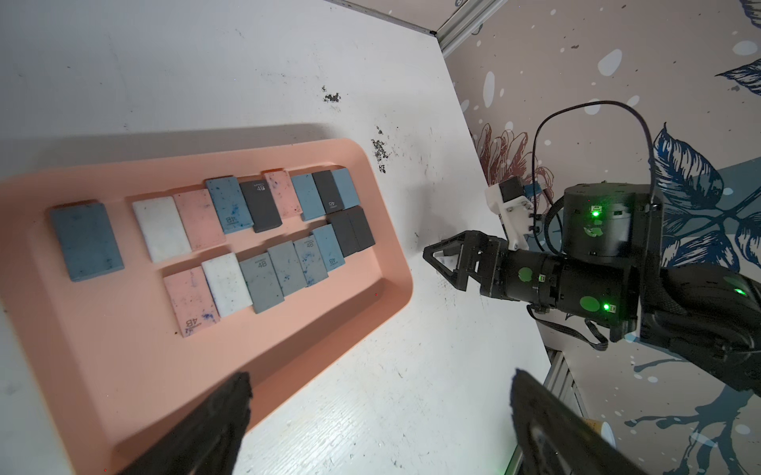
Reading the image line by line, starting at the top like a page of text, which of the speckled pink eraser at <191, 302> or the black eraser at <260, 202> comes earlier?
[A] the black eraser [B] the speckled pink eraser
A
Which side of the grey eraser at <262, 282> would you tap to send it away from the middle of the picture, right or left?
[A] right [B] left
A
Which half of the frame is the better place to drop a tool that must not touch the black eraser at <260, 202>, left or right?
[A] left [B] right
B
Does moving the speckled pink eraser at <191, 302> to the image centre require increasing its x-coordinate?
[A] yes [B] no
A
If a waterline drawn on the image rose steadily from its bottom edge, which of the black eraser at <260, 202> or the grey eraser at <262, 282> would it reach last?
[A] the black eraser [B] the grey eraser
A
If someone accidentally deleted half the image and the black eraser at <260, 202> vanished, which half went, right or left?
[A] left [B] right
A
